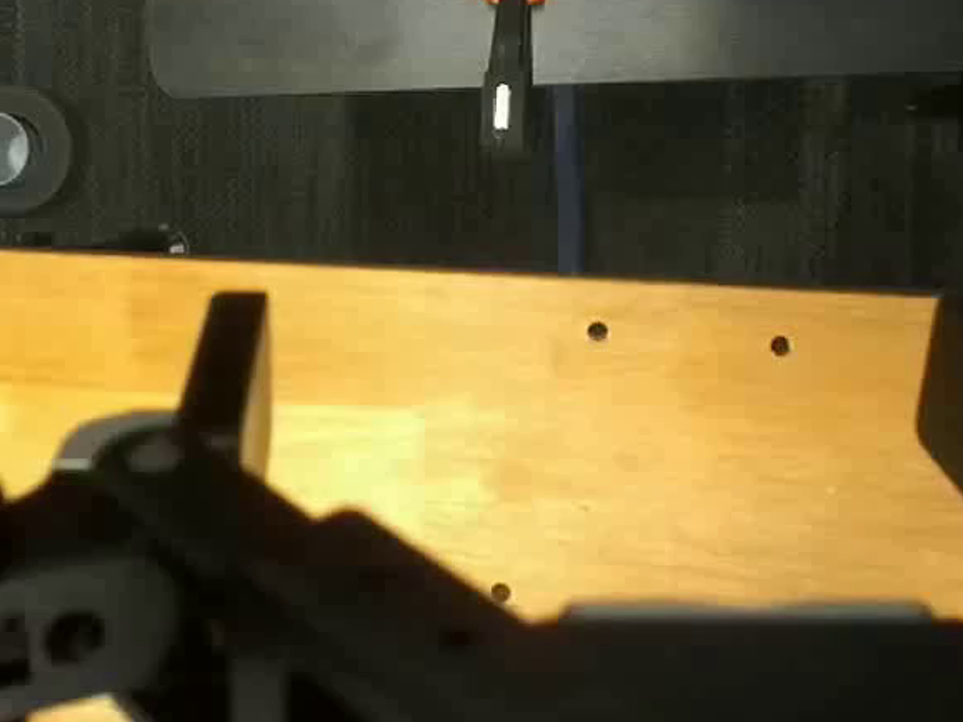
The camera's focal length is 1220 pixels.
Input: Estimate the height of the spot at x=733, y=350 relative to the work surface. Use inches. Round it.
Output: Its height is 0 inches.
